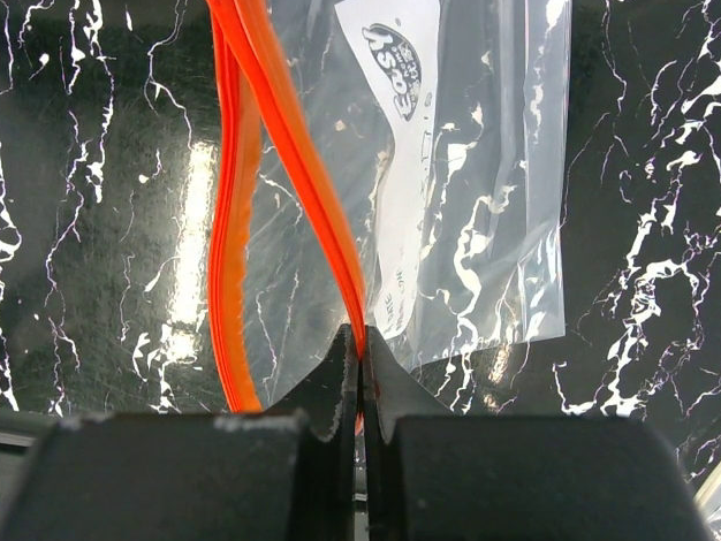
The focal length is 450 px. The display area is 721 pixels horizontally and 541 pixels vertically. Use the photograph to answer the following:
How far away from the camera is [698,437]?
1.181 ft

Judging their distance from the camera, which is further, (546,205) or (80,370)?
(80,370)

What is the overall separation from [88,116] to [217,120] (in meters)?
0.084

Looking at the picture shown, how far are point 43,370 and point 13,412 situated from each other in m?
0.047

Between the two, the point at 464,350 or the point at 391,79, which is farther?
the point at 464,350

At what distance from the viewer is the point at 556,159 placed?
0.303 m

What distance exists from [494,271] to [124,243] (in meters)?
0.261

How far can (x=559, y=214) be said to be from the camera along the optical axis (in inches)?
12.30

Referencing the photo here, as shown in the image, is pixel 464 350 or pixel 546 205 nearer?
pixel 546 205

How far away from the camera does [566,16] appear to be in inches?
11.06

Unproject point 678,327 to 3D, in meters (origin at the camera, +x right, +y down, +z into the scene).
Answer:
(0.241, 0.043, 0.335)

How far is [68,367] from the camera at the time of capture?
337 mm

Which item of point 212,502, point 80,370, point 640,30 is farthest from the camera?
point 80,370

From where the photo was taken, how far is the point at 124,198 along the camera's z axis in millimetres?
306

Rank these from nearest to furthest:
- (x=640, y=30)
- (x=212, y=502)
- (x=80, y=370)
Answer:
(x=212, y=502) < (x=640, y=30) < (x=80, y=370)

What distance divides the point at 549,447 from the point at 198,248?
31.1 cm

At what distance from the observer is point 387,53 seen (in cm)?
28.5

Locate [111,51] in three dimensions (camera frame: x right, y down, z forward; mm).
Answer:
(-156, -137, 283)

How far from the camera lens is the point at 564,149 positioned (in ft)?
0.988

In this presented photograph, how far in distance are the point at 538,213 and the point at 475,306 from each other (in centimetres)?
7.9

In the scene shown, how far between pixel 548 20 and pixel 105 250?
13.03 inches

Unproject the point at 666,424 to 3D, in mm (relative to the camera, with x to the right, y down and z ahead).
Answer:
(247, 124, 356)

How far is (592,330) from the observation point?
335mm
